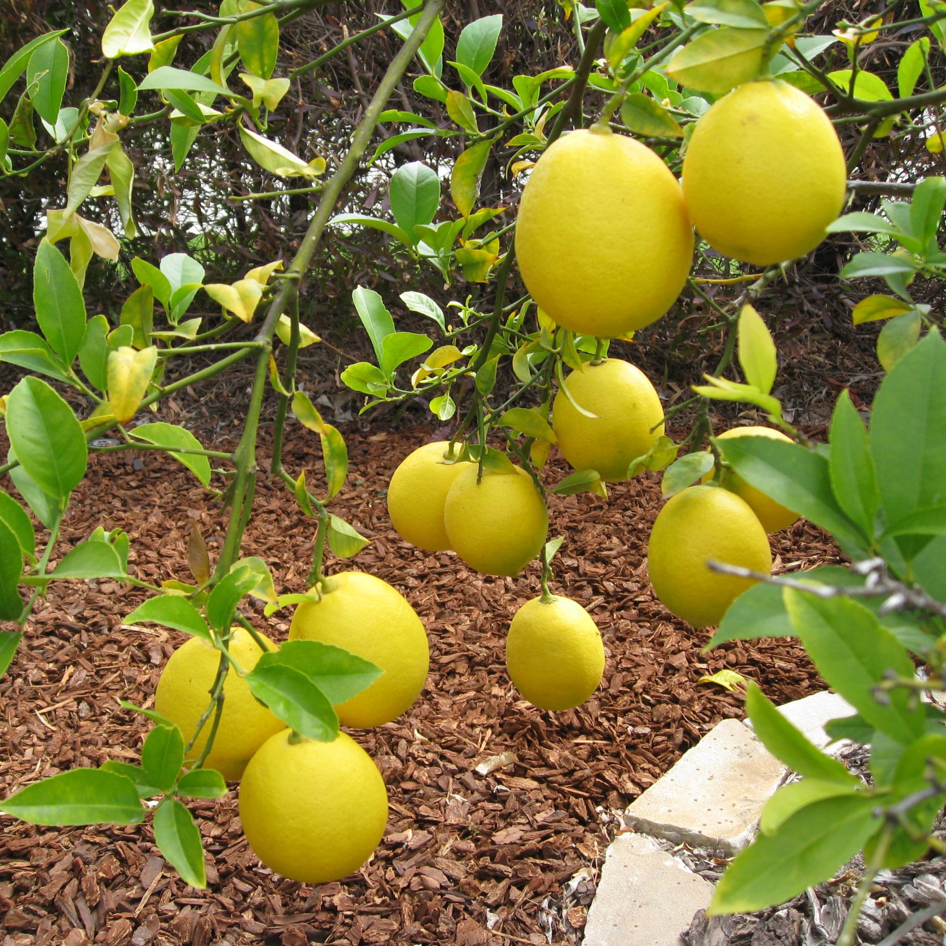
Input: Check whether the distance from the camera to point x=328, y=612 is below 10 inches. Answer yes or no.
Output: No.
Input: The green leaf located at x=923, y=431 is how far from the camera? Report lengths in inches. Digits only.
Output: 15.6
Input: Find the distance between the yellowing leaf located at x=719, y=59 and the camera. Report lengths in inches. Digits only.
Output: 17.6
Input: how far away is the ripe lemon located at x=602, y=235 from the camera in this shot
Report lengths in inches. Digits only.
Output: 18.5
